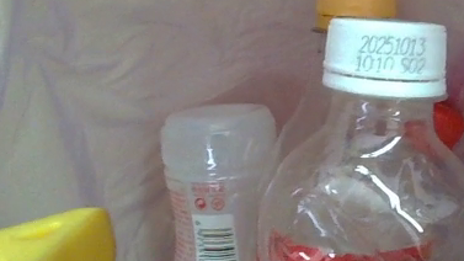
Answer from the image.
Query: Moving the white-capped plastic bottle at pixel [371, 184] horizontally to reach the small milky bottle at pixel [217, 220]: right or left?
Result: left
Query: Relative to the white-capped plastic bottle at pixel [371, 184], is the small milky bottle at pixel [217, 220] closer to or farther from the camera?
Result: farther
